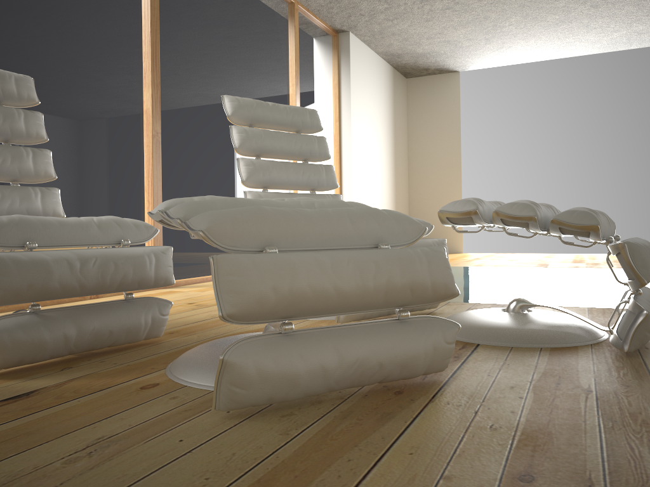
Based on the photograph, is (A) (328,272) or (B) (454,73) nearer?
(A) (328,272)

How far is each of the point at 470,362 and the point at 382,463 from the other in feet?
2.20

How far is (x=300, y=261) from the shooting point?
1.07 meters

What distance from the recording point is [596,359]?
1.44 m

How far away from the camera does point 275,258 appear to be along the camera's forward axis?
41.5 inches

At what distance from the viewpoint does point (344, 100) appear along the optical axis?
6.00 metres

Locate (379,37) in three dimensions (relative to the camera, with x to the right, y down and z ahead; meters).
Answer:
(0.60, -2.08, 6.18)

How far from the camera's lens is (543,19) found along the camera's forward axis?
18.8 feet

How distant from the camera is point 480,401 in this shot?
1.11 meters

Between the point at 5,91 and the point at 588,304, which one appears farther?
the point at 588,304

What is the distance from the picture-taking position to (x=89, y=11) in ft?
9.82

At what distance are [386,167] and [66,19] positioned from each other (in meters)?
4.64

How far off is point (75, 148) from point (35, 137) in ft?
2.60

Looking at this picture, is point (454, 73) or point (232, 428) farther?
point (454, 73)

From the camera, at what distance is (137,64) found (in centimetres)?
331

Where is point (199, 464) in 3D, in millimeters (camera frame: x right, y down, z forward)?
(-185, 350, 828)

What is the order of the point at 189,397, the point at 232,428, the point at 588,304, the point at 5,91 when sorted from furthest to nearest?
the point at 588,304 > the point at 5,91 > the point at 189,397 > the point at 232,428

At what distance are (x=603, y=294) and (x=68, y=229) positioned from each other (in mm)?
2450

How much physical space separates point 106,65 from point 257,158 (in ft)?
3.86

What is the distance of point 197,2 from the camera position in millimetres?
3837

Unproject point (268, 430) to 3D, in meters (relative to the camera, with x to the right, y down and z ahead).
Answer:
(-0.10, 0.35, 0.97)

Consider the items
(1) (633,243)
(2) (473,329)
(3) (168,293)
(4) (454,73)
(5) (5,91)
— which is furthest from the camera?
(4) (454,73)

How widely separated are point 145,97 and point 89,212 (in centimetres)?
82
